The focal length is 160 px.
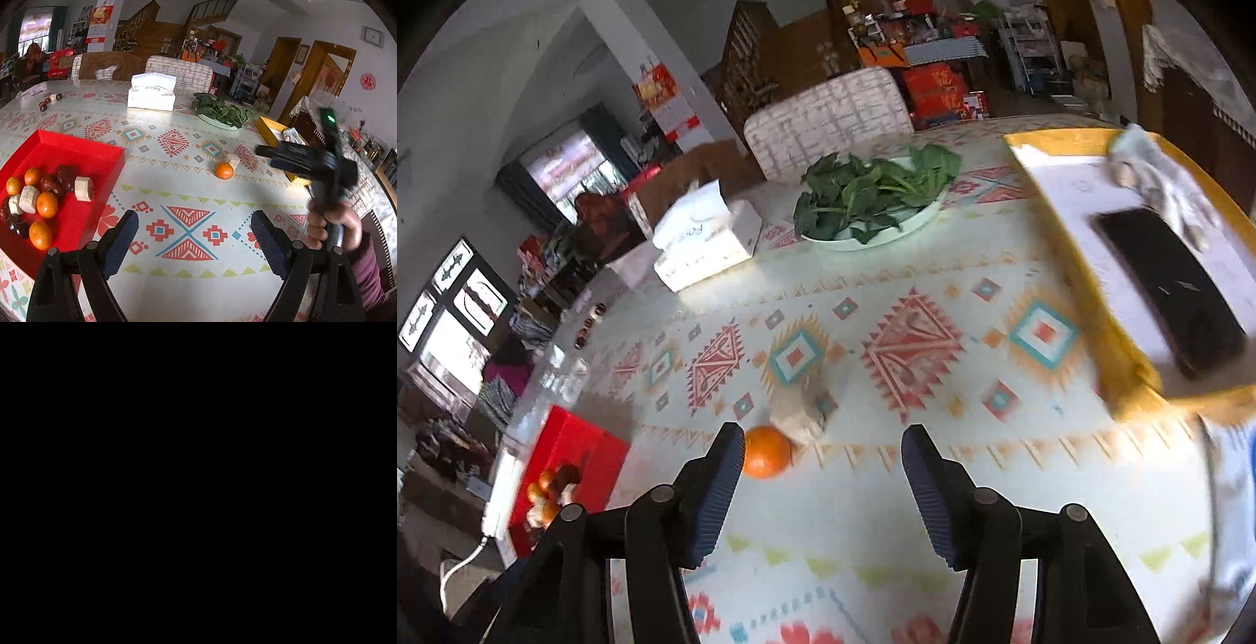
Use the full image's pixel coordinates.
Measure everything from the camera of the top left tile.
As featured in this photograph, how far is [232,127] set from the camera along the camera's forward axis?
46.7cm

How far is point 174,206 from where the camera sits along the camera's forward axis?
22.4cm

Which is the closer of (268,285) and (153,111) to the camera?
(268,285)

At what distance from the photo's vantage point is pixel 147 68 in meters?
0.77

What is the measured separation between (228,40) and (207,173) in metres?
4.83

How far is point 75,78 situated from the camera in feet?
2.15

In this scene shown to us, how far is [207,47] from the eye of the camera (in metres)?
2.49

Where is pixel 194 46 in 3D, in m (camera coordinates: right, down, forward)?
(-0.060, -2.031, 2.247)

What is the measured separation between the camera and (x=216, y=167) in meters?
0.32

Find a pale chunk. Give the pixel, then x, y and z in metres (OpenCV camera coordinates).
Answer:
[234,160], at (0.069, -0.002, 0.303)

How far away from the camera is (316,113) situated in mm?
1262

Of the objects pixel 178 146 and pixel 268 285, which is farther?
pixel 178 146

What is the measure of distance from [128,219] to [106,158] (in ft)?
0.64

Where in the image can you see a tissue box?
(151, 94)

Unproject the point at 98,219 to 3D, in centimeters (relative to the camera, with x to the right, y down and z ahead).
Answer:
(-12.9, 7.4, 16.5)

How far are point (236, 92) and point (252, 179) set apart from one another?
3.87m

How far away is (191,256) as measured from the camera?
17.4cm

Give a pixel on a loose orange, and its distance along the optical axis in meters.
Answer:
(224,170), 0.284 meters

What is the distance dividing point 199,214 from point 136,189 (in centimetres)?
10.3

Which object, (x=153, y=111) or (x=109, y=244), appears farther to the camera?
(x=153, y=111)

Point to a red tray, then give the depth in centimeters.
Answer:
[67, 149], 22.8 centimeters
